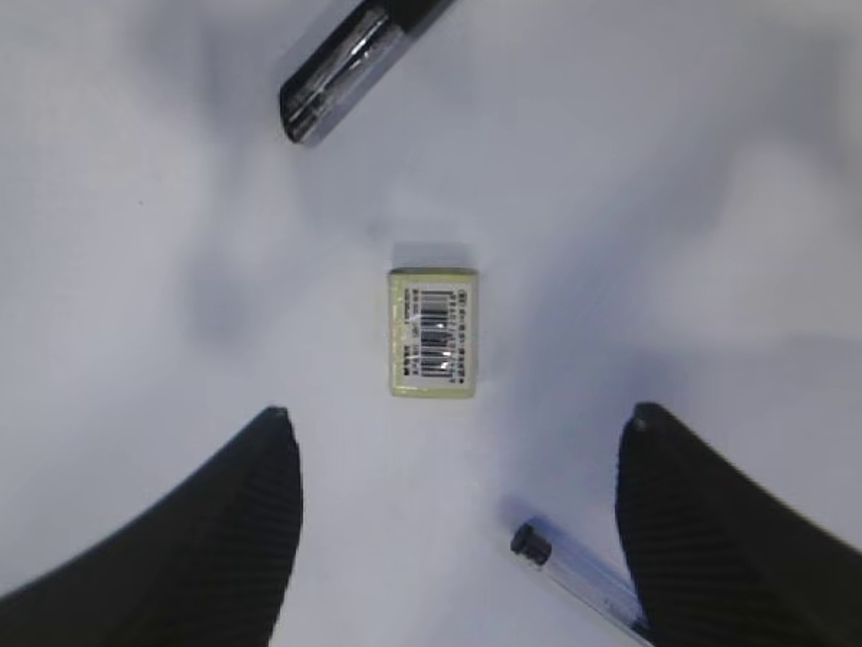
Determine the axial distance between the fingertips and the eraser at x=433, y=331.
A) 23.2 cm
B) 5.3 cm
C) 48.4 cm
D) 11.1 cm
B
